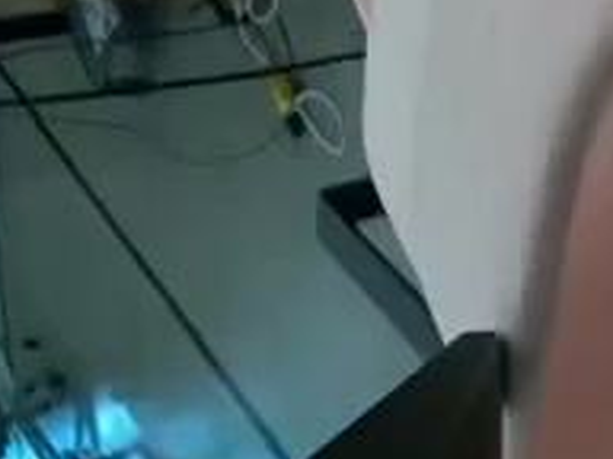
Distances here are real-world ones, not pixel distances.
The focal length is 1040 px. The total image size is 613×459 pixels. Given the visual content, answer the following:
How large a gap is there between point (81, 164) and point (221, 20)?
1.271 meters

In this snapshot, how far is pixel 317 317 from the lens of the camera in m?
2.478

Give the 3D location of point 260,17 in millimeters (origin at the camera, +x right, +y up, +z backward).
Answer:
(-90, 471, -2369)

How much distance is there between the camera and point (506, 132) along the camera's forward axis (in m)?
0.109

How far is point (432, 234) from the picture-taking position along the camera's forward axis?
0.446 ft

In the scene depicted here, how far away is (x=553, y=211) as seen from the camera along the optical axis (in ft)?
0.336

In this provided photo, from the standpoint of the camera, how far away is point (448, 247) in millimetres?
130

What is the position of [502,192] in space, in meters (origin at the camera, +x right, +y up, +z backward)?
(0.021, 0.004, -0.110)

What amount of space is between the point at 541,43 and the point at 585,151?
0.012 meters

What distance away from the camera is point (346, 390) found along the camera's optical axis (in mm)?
2435

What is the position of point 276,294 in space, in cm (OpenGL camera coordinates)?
(-6.0, -16.0, -263.7)

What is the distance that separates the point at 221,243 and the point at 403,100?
2710 mm

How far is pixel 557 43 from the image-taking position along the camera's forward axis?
0.097 metres

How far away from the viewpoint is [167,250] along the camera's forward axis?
10.484 ft

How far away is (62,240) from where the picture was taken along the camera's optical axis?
4032mm
